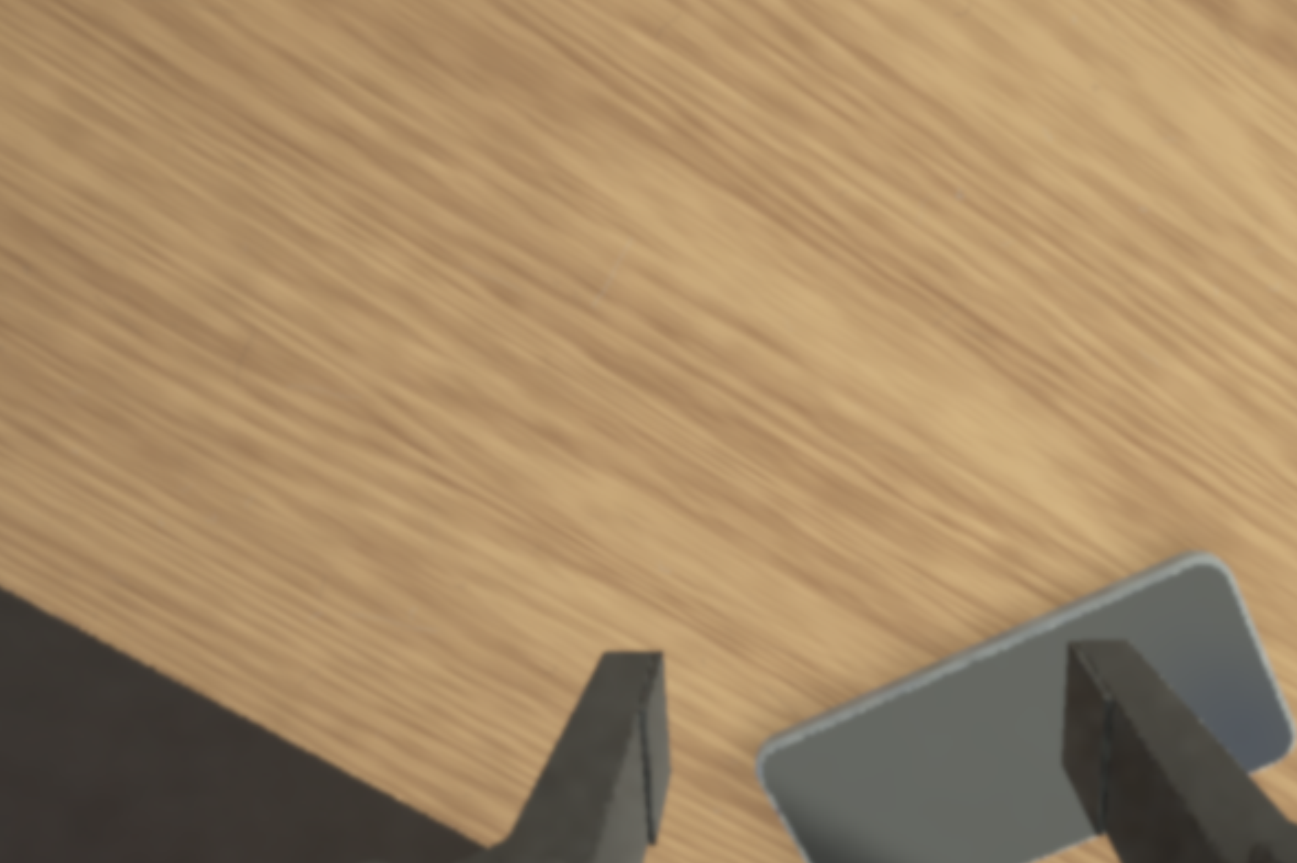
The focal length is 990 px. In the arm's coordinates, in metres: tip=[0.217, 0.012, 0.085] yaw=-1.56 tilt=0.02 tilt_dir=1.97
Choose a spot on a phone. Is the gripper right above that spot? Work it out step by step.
Phone: pixel (987, 743)
Going straight down, the gripper lands at: (840, 473)
Error right in the image ≈ 0.043 m
Error up in the image ≈ -0.082 m
Image right, in the arm's axes = (cos(yaw), sin(yaw)) = (cos(-1.56), sin(-1.56)) = (0.011, -1.000)
Image up, in the arm's axes = (-sin(yaw), cos(yaw)) = (1.000, 0.011)
Move = error right × image right + error up × image up = 0.043 × (0.011, -1.000) + (-0.082) × (1.000, 0.011) = (-0.082, -0.044) m
Goal = tip + move = (0.217, 0.012) + (-0.082, -0.044) = (0.135, -0.032) m
Distance to move = √((-0.082)² + (-0.044)²) = 0.093 m
Lined up (within 0.02 m)? 0.093 ≥ 0.02, so no
